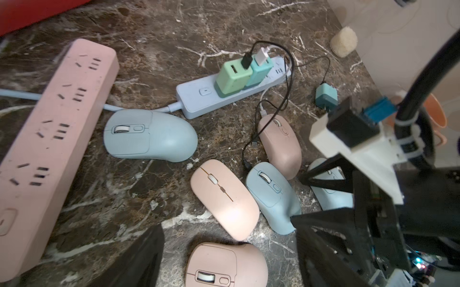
Prompt: What's the minimum gripper opening that fits around the large blue mouse near (149, 135) (inches)? Digits only.
Response: 2

Prompt: Seen from the camera, which is farther off, the power strip or the large blue mouse near (149, 135)?
Response: power strip

Prompt: How far into the scene is the rounded pink mouse near (227, 265), counting from the camera (inches)? Digits only.
Response: 7

